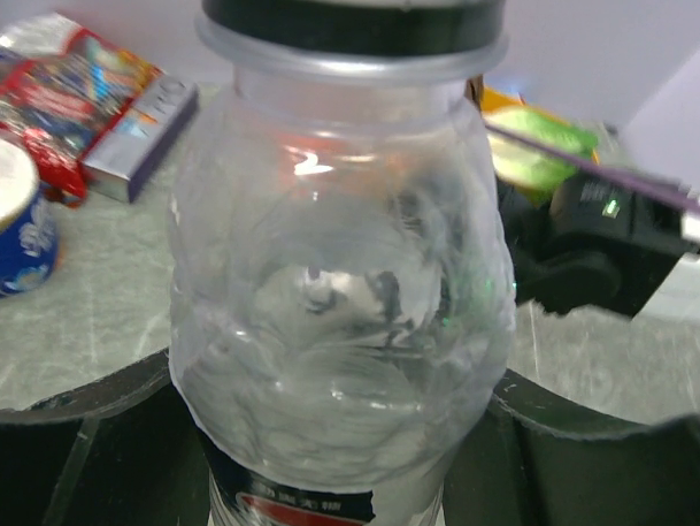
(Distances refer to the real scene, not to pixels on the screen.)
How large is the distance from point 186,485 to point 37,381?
366mm

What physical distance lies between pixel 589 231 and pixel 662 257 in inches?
1.44

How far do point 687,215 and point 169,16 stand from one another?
0.59 m

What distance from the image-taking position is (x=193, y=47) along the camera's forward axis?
23.89 inches

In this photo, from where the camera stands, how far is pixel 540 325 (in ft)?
1.85

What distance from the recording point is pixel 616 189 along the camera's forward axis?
0.837 ft

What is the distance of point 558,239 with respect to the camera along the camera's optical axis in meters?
0.24

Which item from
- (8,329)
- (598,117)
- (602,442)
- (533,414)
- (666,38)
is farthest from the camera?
(598,117)

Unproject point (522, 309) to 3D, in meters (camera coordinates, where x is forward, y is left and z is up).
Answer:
(0.571, -0.220, -0.059)

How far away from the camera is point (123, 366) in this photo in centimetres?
39.8

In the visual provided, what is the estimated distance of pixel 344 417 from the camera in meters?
0.07

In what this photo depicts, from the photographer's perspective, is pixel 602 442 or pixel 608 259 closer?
pixel 602 442

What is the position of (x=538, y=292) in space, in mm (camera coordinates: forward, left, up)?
(256, -108, -17)

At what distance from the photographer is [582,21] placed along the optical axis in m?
0.71

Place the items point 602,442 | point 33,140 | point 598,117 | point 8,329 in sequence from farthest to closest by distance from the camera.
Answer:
point 598,117
point 33,140
point 8,329
point 602,442

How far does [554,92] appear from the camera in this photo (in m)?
0.83

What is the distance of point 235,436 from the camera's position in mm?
75

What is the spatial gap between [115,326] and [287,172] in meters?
0.40

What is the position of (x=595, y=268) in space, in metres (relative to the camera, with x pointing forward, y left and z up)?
(0.233, -0.128, -0.003)

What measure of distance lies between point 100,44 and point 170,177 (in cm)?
18.8

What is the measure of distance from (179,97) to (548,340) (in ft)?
1.79

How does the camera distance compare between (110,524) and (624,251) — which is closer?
(110,524)
